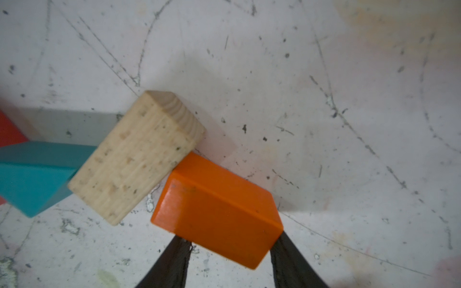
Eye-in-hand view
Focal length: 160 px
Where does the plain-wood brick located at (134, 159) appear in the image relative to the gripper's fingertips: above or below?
In the image, the plain-wood brick located at (134, 159) is above the gripper's fingertips.
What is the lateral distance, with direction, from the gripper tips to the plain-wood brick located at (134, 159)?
About 4.2 centimeters to the left, I think.
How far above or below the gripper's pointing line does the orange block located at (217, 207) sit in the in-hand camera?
About 2.9 centimeters up.
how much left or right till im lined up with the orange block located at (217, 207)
Close to 0.6 centimeters to the left.
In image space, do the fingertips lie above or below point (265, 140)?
The fingertips appear below point (265, 140) in the picture.
